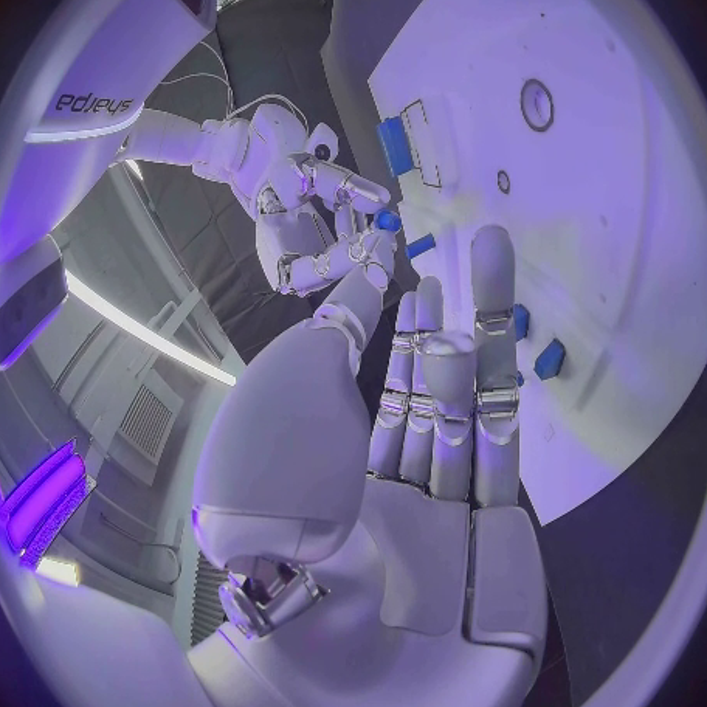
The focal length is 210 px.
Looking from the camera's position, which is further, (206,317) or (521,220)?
(206,317)

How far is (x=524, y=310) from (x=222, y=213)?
4.299ft

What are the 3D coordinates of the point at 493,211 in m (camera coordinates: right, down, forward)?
(0.103, -0.084, 0.123)

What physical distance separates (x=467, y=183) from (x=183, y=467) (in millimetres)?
2468

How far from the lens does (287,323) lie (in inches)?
51.77

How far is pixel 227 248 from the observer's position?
1.041 m

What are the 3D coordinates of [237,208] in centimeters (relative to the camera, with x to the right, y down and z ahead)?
(-62.0, -62.0, 93.9)

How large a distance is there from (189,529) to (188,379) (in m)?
1.513

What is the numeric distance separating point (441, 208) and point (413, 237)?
10.7 cm

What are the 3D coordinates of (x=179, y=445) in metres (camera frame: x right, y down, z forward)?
(-1.886, 0.791, 1.758)

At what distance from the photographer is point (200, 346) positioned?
2336 mm

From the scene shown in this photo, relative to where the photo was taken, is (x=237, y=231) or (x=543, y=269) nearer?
(x=543, y=269)

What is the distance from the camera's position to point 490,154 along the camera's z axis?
100 millimetres

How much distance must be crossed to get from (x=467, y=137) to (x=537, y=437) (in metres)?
0.228

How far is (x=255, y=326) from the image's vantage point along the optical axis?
131.3cm

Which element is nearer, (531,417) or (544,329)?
(544,329)

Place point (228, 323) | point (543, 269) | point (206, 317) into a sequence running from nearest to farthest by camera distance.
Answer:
point (543, 269), point (228, 323), point (206, 317)

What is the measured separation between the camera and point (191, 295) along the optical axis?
2.191 metres

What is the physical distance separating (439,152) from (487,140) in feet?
0.179

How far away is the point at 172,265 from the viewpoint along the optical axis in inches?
88.57

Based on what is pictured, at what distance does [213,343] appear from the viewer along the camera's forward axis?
2.466 m

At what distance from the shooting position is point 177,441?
180.3cm

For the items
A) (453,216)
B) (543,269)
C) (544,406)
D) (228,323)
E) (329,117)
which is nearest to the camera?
(543,269)
